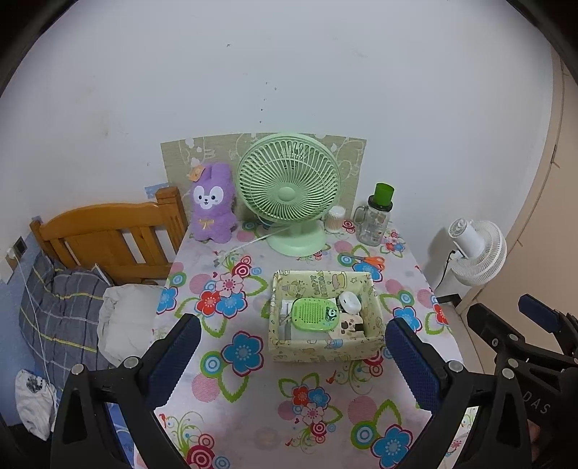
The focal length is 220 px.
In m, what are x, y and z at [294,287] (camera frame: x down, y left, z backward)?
(0.072, -0.006, -0.455)

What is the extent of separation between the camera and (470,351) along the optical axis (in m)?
1.039

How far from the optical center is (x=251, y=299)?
497mm

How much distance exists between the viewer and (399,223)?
0.793m

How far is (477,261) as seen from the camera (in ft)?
2.103

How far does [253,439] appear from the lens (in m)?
0.274

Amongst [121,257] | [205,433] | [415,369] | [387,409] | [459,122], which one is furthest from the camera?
[121,257]

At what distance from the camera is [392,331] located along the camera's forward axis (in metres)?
0.100

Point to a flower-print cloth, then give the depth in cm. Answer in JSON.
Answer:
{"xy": [253, 393], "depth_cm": 34.0}

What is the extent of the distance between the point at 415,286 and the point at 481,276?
1.263 feet

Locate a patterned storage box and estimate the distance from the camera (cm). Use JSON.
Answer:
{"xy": [324, 346], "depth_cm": 32.3}

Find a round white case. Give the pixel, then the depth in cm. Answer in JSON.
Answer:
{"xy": [349, 303], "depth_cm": 42.9}

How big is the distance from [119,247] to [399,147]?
1.089 meters

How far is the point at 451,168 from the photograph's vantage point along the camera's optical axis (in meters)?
0.628

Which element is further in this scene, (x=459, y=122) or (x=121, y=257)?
(x=121, y=257)

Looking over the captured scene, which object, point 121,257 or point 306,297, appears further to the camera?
point 121,257

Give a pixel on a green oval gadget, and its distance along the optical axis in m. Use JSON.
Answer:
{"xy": [314, 312], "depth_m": 0.416}

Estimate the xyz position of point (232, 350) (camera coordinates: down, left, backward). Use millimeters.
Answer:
(196, 119, -402)

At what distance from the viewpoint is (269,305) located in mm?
488

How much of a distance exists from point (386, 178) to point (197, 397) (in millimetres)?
788

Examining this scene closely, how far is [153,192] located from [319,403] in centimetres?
74.0
